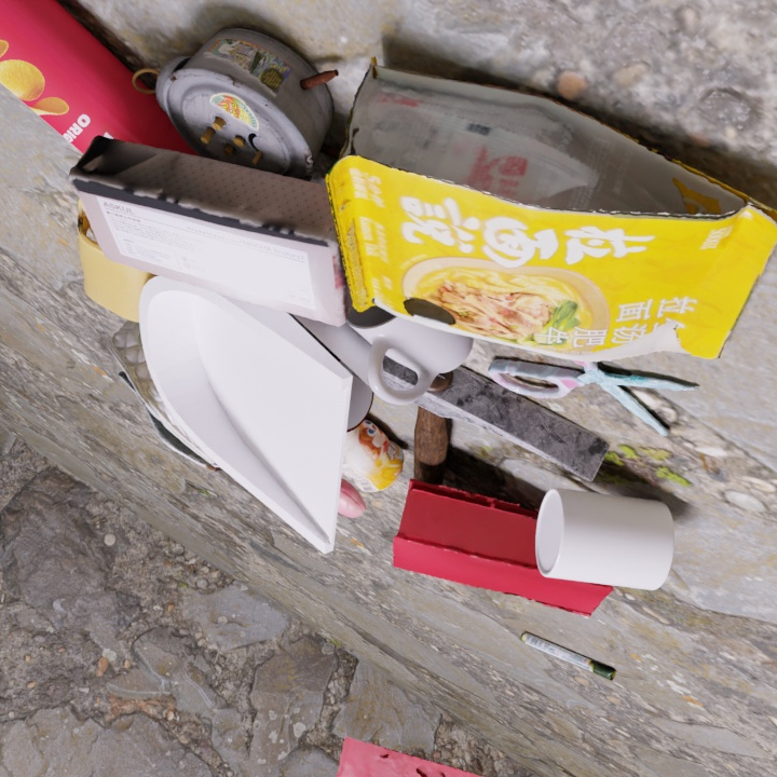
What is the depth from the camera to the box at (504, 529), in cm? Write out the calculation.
Edges: (395, 535), (611, 590)
Real span parallel to the image plane ≈ 24.4 cm
Span in pixels = √((611 - 395)² + (590 - 535)²) = 223 px
Focal length ≈ 990 px
Distance = focal length · real span / span in pixels = 990 · 24.4 / 223 = 108.3 cm
